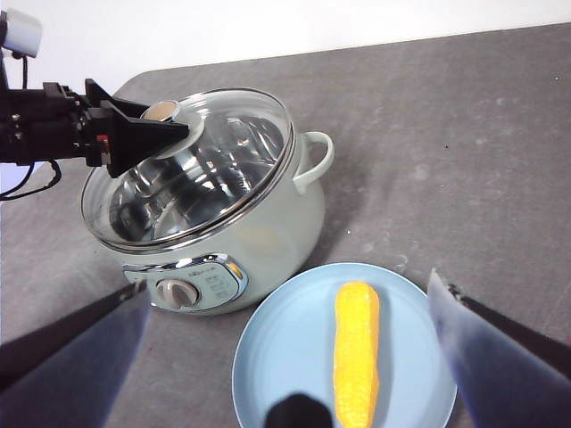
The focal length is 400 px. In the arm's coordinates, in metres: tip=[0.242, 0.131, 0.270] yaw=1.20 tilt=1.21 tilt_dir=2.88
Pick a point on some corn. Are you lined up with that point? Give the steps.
Corn: pixel (354, 352)
Spot straight below the gripper: below the picture
Error right in the picture ~ -0.004 m
Error up in the picture ~ 0.090 m
Picture right, in the arm's axes = (cos(yaw), sin(yaw)) = (cos(1.20), sin(1.20)) = (0.362, 0.932)
Picture up, in the arm's axes = (-sin(yaw), cos(yaw)) = (-0.932, 0.362)
Move = error right * picture right + error up * picture up = -0.004 * (0.362, 0.932) + 0.090 * (-0.932, 0.362) = (-0.085, 0.029) m
New position = tip + move = (0.242, 0.131) + (-0.085, 0.029) = (0.157, 0.160) m
Length of the move = sqrt((-0.085)**2 + 0.029**2) = 0.090 m
Lined up (within 0.02 m)? 0.090 >= 0.02, so no
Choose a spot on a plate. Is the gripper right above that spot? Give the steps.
Plate: pixel (277, 356)
Spot straight below the gripper: below the picture
Error right in the picture ~ -0.083 m
Error up in the picture ~ 0.115 m
Picture right, in the arm's axes = (cos(yaw), sin(yaw)) = (cos(1.20), sin(1.20)) = (0.362, 0.932)
Picture up, in the arm's axes = (-sin(yaw), cos(yaw)) = (-0.932, 0.362)
Move = error right * picture right + error up * picture up = -0.083 * (0.362, 0.932) + 0.115 * (-0.932, 0.362) = (-0.137, -0.036) m
New position = tip + move = (0.242, 0.131) + (-0.137, -0.036) = (0.105, 0.095) m
Length of the move = sqrt((-0.137)**2 + (-0.036)**2) = 0.142 m
Lined up (within 0.02 m)? 0.142 >= 0.02, so no
